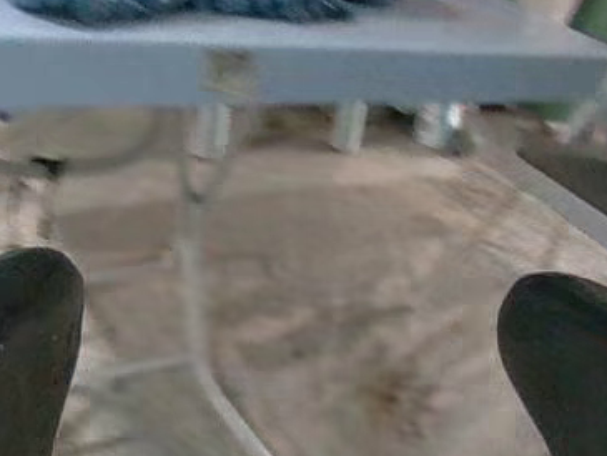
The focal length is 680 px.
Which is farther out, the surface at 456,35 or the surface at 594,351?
The surface at 456,35.
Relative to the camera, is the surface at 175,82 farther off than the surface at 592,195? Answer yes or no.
No.
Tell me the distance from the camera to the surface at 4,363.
67 mm.
